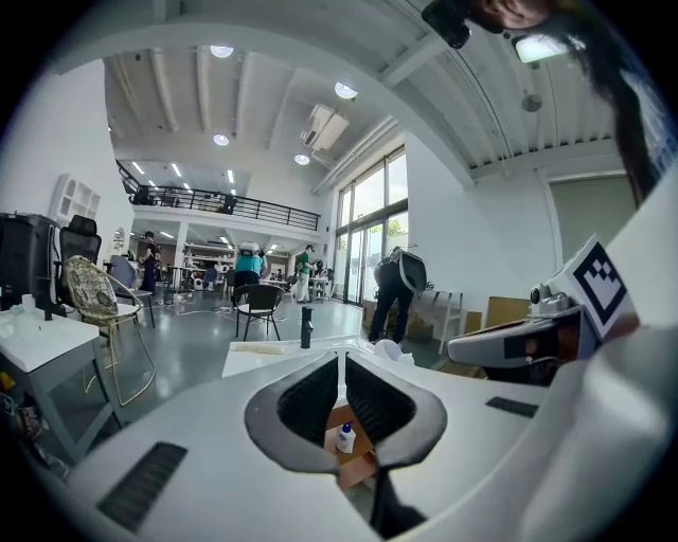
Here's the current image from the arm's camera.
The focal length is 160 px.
Please compute the straight-line distance between the surface at (429, 200) and the surface at (216, 149).
A: 7.29 m B: 11.41 m
=> A
Please compute the straight-line distance between the surface at (199, 335) and the surface at (485, 267).
A: 3.81 m B: 2.48 m
=> A
Please compute the straight-line distance between the surface at (379, 154) and the surface at (449, 348).
A: 5.31 m B: 8.62 m
=> A
Looking at this photo, what's the depth of the surface at (449, 348)?
A: 0.41 m B: 0.14 m C: 0.24 m
=> B
Between the surface at (379, 154) and the surface at (429, 200), which is nearer the lens?
A: the surface at (379, 154) B: the surface at (429, 200)
=> B
